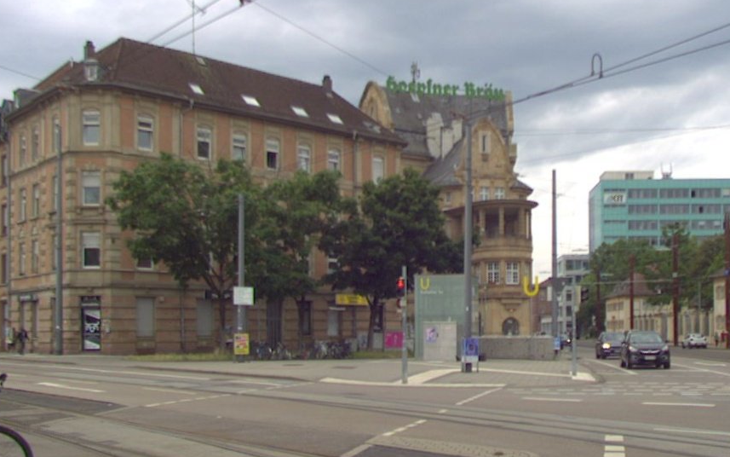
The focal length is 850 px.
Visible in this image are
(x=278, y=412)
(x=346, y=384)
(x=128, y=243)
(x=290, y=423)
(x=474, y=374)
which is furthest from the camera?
(x=128, y=243)

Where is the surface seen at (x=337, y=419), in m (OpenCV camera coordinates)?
(-0.46, 3.16, 14.29)

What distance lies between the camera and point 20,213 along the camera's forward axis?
57.8 meters

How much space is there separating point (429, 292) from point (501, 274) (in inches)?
1180

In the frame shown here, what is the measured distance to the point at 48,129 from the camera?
176 feet

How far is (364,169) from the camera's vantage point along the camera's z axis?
6355cm

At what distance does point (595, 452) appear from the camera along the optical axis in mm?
10171

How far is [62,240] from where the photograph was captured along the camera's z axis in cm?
5121

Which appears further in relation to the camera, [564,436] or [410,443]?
[564,436]

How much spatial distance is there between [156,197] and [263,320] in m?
16.7

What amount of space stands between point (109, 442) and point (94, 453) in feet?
2.96

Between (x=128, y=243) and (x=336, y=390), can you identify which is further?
(x=128, y=243)

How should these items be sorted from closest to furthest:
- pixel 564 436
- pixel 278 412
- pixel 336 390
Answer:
1. pixel 564 436
2. pixel 278 412
3. pixel 336 390

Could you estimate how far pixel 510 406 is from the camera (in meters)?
16.8

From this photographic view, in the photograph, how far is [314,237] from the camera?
173 feet

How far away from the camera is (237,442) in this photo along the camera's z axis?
1142 cm

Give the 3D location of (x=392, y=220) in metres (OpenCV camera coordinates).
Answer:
(1.65, -0.42, 51.03)

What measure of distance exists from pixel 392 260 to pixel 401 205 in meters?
3.31

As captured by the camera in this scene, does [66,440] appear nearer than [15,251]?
Yes

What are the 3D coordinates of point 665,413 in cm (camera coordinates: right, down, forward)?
(540, 321, 1474)

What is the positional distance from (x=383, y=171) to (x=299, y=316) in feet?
58.2

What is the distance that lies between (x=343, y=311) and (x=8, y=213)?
924 inches

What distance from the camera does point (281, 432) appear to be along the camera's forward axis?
1205 centimetres
